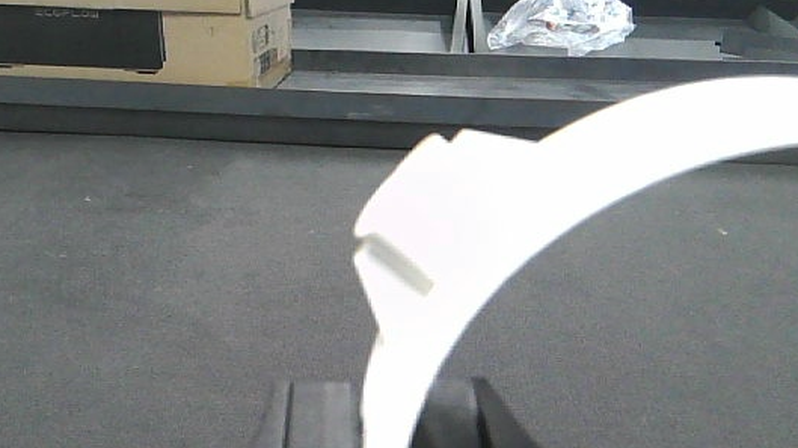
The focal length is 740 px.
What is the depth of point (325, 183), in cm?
89.5
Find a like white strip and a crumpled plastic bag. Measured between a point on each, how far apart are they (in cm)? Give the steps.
Like white strip: at (623, 144), depth ≈ 9.7 cm
Crumpled plastic bag: at (561, 17), depth ≈ 162.6 cm
Difference in the image plane ≈ 58.4 cm
Depth difference = 162.6 - 9.7 = 152.9 cm
Straight-line distance = √(difference in the image plane² + depth difference²) = √(58.4² + 152.9²) = 163.7 cm
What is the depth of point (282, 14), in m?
1.108
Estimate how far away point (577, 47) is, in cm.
161.4
